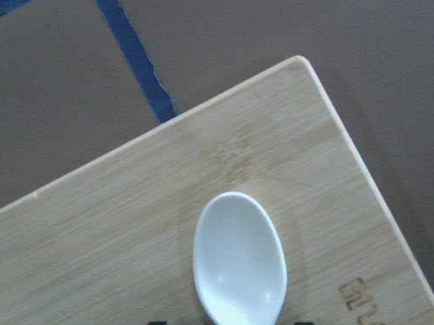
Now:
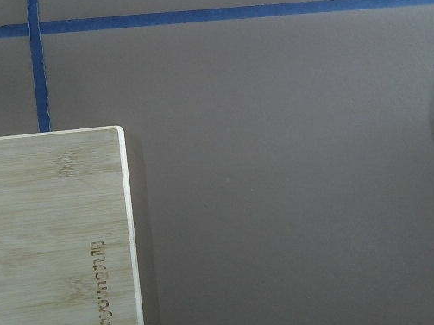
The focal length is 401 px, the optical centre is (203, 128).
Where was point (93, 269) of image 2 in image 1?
out of view
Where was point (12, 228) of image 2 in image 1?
[188, 309]
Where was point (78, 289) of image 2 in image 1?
out of view
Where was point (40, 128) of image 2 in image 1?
[161, 118]
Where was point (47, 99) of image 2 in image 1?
[152, 65]
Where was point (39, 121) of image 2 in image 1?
[153, 106]
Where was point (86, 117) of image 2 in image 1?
[229, 69]
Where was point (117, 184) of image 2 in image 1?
[344, 161]
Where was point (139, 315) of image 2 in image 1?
out of view
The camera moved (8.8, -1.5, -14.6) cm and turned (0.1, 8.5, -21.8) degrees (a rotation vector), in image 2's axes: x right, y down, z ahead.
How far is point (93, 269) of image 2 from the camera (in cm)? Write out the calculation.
Match in image 1: out of view, so can't triangulate
Depth ≈ 30.3 cm
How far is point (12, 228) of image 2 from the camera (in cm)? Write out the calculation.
Match in image 1: (188, 309)
Lens distortion: small
With the camera's turn undone = (188, 309) rotated by (-0.1, -8.5, 21.8) degrees = (60, 285)
Shift in y = 285 - 228 = 57 px
Pixels from centre = 285 - 128 = 157 px
Depth = (focal length · move down - pixels from centre · move ahead) / shift = (401 · (-1.5) - 157 · (-14.6)) / 57 = (-601.5 - (-2292.2)) / 57 = 1690.7 / 57 = 29.7 cm
